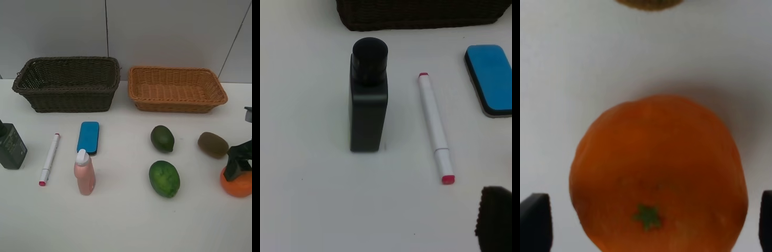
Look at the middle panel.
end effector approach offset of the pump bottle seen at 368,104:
20.7 cm
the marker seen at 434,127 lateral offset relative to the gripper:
right 10.0 cm
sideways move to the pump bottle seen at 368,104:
right 1.7 cm
